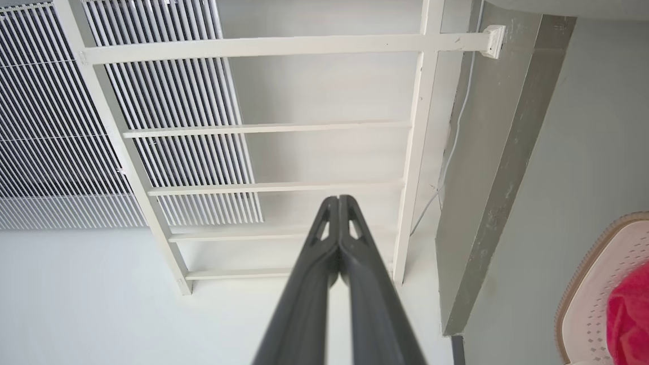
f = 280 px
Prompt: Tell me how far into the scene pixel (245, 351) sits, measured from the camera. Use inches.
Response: Roughly 41.1 inches.

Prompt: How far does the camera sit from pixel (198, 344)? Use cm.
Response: Roughly 105.8 centimetres.

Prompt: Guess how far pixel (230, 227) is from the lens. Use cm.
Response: Roughly 102.3 centimetres.

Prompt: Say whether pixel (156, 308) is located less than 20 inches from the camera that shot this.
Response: No.

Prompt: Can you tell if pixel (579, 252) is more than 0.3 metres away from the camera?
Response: Yes.

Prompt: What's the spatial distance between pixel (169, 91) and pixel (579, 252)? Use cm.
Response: Roughly 103.5 centimetres.

